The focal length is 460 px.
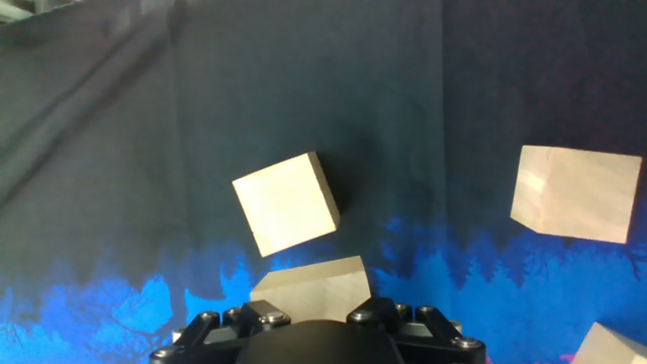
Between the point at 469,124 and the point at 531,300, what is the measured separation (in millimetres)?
151

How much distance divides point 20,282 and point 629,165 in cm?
49.2

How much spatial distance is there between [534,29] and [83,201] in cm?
39.6

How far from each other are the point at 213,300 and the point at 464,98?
0.881 feet

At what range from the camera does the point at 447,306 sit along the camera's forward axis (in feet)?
1.24

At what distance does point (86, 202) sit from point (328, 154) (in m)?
0.21

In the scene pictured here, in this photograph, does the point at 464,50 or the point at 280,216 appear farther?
the point at 464,50

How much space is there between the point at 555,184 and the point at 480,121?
81 millimetres

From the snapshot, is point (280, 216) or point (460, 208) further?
point (460, 208)

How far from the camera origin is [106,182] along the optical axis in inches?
15.46

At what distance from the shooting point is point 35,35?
38.6 centimetres

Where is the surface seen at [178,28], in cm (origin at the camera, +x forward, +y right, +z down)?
(37.7, -12.2, -12.3)

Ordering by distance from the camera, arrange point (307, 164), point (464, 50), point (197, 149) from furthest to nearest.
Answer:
point (197, 149) → point (464, 50) → point (307, 164)

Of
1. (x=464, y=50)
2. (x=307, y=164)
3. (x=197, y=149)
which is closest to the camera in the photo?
(x=307, y=164)

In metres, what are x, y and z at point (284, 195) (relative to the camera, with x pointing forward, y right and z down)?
(0.322, -0.030, 0.012)

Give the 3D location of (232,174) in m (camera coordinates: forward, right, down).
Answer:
(0.384, -0.080, -0.003)

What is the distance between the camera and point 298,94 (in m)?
0.37

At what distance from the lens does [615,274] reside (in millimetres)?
365

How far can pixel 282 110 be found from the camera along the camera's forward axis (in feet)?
1.24

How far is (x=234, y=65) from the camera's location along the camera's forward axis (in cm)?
37.6

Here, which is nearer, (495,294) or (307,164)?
(307,164)

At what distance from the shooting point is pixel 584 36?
35.3 cm

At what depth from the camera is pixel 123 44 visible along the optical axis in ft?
1.25
